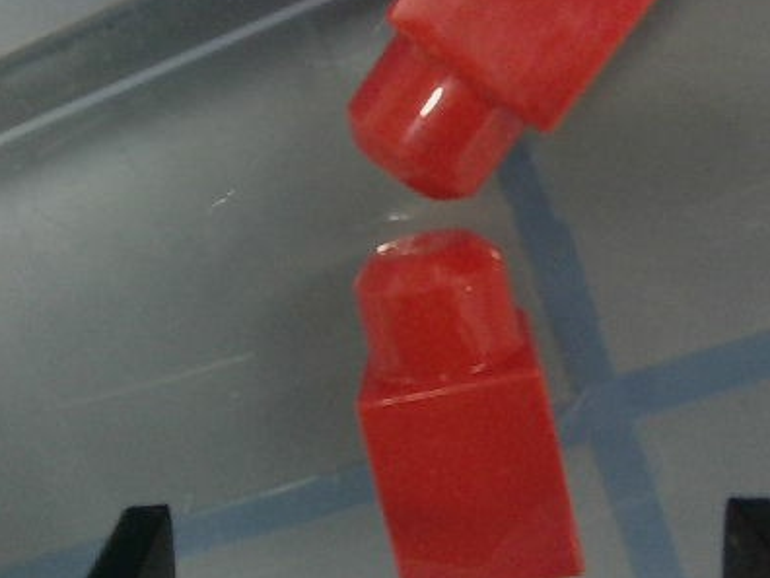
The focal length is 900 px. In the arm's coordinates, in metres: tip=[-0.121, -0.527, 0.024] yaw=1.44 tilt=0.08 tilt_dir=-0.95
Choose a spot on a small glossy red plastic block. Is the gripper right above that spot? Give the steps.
Small glossy red plastic block: pixel (455, 417)
Spot straight below the gripper: (442, 519)
Offset right in the image ≈ 0.002 m
Offset up in the image ≈ 0.023 m
Image right, in the arm's axes = (cos(yaw), sin(yaw)) = (cos(1.44), sin(1.44)) = (0.130, 0.991)
Image up, in the arm's axes = (-sin(yaw), cos(yaw)) = (-0.991, 0.130)
Move = offset right * image right + offset up * image up = 0.002 * (0.130, 0.991) + 0.023 * (-0.991, 0.130) = (-0.023, 0.005) m
Goal = tip + move = (-0.121, -0.527) + (-0.023, 0.005) = (-0.144, -0.522) m
Distance to move = sqrt((-0.023)^2 + 0.005^2) = 0.024 m
Lined up (within 0.02 m)? 0.024 >= 0.02, so no
